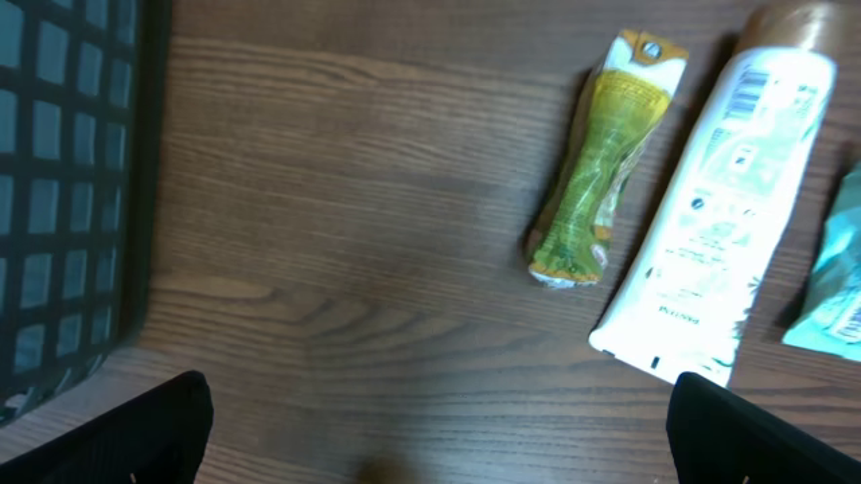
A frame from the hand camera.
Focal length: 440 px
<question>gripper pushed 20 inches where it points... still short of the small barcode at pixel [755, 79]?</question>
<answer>no</answer>
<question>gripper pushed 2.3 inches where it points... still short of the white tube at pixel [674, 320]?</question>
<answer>yes</answer>
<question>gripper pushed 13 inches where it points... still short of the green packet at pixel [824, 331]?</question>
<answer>no</answer>
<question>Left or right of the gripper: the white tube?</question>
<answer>right</answer>
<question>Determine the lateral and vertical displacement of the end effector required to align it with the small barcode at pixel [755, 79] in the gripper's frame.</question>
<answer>right 6.6 inches; up 1.9 inches</answer>
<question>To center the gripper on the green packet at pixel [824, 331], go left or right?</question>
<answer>right</answer>
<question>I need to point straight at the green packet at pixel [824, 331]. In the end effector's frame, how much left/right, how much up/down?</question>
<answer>right 8.8 inches; down 3.2 inches</answer>
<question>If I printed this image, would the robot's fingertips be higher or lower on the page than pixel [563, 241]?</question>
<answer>lower</answer>
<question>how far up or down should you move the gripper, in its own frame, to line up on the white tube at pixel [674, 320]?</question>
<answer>down 3.0 inches</answer>
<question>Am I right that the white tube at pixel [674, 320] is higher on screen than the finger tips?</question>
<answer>yes</answer>
